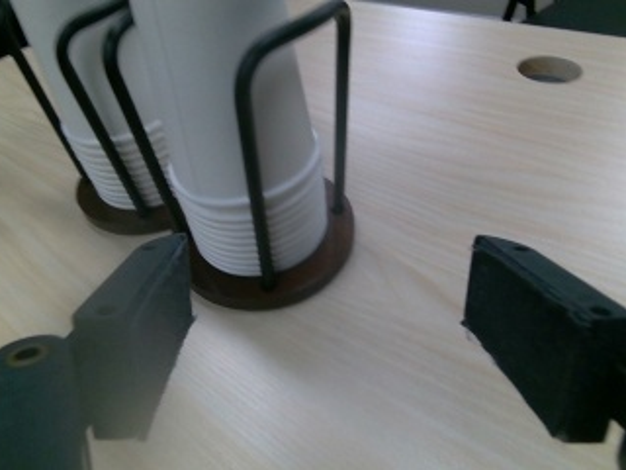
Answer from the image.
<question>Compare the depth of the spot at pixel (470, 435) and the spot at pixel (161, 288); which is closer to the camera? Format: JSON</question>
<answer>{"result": "spot at pixel (161, 288)"}</answer>
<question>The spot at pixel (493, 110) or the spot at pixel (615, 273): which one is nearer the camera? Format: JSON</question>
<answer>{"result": "spot at pixel (615, 273)"}</answer>
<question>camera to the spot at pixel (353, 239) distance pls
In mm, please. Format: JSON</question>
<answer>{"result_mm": 242}</answer>
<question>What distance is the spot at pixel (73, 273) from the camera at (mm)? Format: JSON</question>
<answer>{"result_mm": 248}</answer>
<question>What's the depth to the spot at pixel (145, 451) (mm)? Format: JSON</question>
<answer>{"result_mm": 177}</answer>
